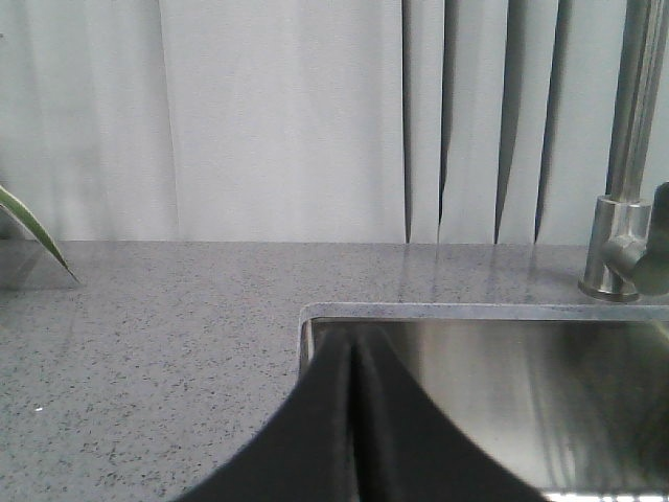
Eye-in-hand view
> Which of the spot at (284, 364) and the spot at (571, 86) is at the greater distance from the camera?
spot at (571, 86)
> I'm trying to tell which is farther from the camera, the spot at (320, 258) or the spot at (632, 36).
spot at (320, 258)
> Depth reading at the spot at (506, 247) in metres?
0.600
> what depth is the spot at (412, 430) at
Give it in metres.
0.069
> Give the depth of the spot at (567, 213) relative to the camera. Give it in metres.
0.608
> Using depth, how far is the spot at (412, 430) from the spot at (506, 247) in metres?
0.568
